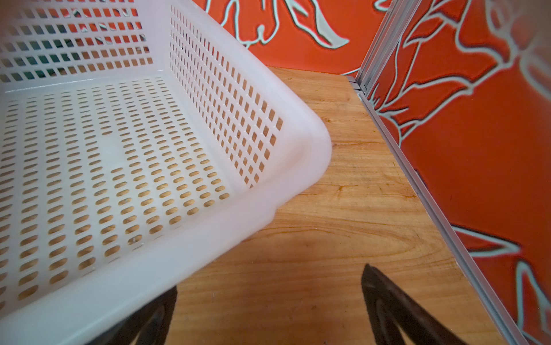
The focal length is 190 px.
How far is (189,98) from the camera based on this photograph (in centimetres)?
27.2

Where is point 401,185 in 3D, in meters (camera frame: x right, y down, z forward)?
(0.168, 0.019, 0.247)

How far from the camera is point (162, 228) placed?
16.6 centimetres

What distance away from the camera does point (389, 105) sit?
1.298 feet

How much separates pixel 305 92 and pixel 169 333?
1.143 ft

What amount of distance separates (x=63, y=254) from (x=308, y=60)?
0.465 metres

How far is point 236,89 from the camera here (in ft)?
0.582

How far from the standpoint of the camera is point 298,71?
39.5 centimetres

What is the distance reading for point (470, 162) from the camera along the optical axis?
0.836ft

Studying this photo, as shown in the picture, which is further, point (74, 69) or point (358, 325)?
point (74, 69)

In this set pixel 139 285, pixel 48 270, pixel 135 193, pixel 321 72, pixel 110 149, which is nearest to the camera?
pixel 139 285

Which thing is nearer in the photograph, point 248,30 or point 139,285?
point 139,285

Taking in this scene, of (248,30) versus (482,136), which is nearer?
(482,136)

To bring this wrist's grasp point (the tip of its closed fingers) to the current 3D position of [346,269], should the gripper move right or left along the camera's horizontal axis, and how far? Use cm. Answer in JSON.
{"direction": "right", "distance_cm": 6.8}

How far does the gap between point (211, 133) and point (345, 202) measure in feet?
0.579

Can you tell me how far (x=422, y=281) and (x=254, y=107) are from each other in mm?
213

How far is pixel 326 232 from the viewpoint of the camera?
0.636 feet

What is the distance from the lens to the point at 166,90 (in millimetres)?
288

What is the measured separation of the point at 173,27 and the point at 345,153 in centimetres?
28.7

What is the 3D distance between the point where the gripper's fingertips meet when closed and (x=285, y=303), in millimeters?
75

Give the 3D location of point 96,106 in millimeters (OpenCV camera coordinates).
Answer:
(-222, -75, 245)

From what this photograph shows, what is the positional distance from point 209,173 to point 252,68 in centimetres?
10.7

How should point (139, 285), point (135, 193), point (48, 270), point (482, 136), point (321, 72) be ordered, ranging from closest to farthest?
point (139, 285) → point (48, 270) → point (135, 193) → point (482, 136) → point (321, 72)

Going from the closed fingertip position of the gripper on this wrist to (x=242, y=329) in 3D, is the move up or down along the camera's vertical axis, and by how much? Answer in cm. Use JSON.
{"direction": "down", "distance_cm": 5.6}

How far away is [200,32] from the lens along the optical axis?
0.206 meters

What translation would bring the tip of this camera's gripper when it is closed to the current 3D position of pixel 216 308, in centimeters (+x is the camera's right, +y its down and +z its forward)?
(-4.1, 4.5, 4.8)

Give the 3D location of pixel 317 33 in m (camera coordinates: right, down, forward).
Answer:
(0.094, -0.256, 0.390)
